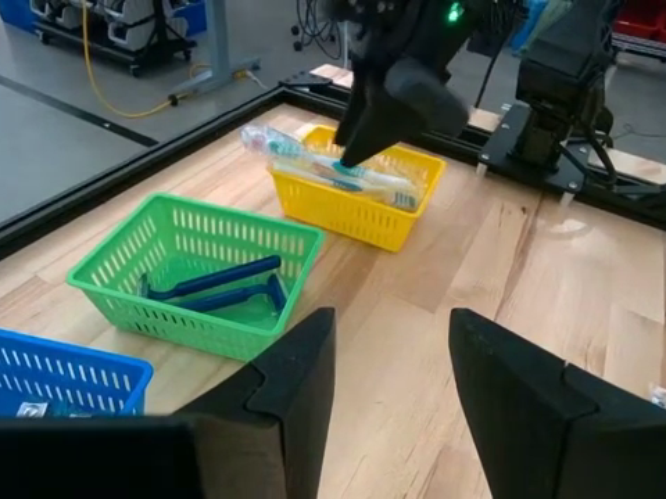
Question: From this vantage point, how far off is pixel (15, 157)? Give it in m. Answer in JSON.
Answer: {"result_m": 2.069}

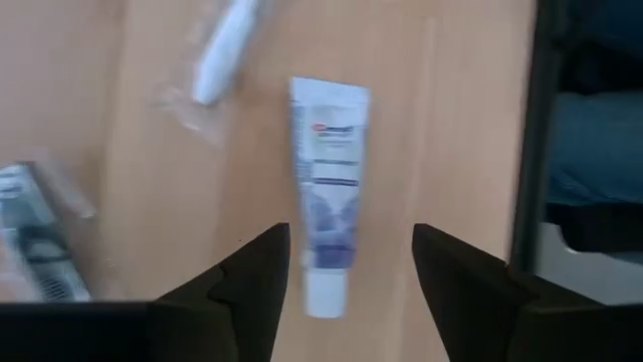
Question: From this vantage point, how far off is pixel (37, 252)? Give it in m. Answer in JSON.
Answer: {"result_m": 0.118}

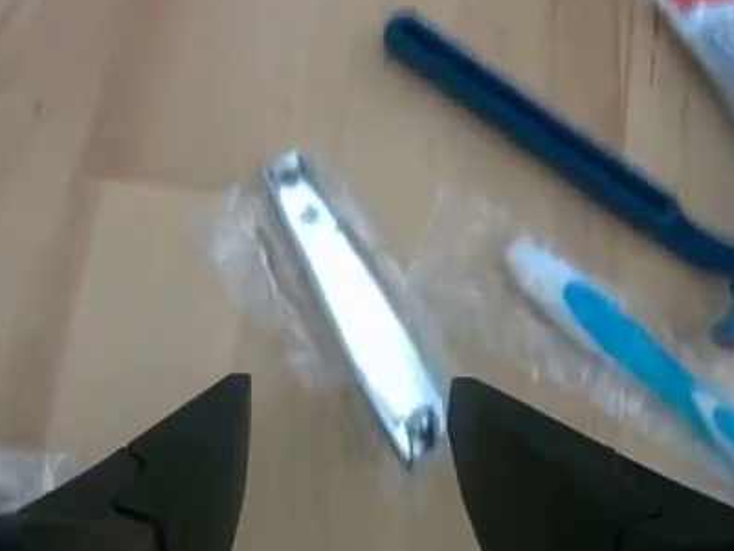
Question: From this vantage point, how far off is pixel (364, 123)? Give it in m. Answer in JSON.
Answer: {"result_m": 0.159}

